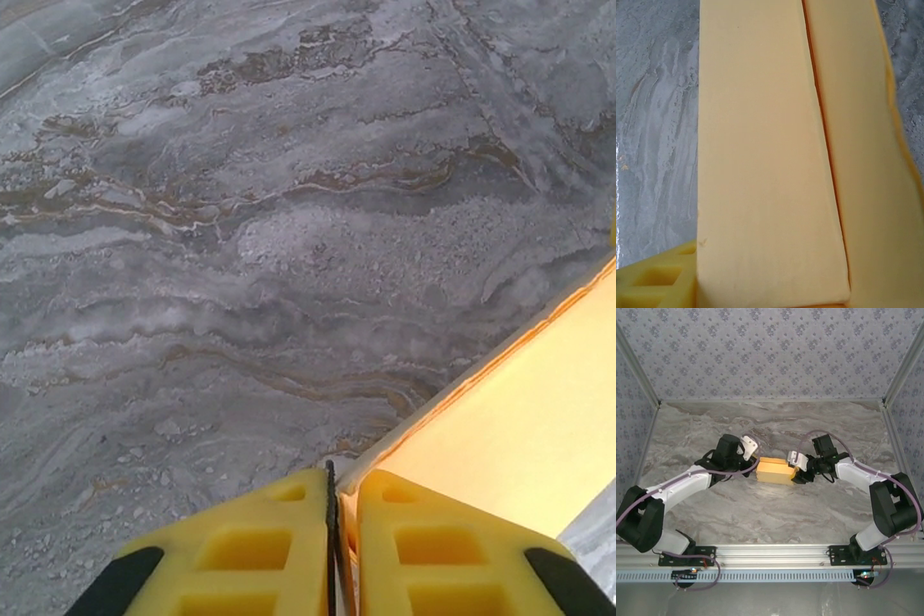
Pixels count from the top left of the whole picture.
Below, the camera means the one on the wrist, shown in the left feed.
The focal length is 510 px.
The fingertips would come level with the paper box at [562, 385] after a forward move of 32 millimeters.
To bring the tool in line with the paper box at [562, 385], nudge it right.
